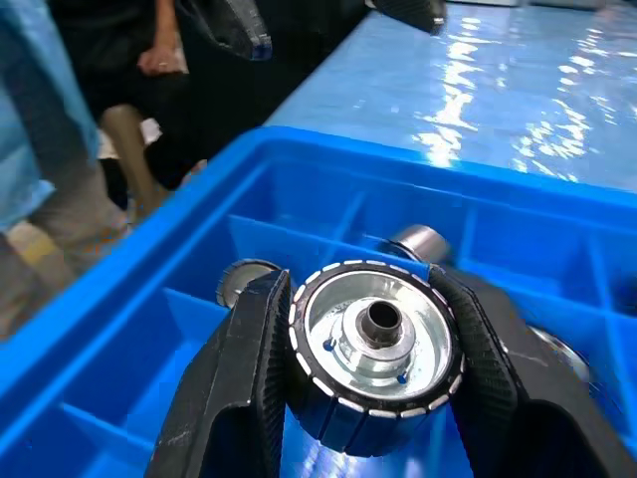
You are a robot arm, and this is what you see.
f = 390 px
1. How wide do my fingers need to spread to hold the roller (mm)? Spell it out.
Thirty-three millimetres
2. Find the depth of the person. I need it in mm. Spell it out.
Nine hundred seven millimetres
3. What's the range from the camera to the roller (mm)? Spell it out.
Seventy-two millimetres
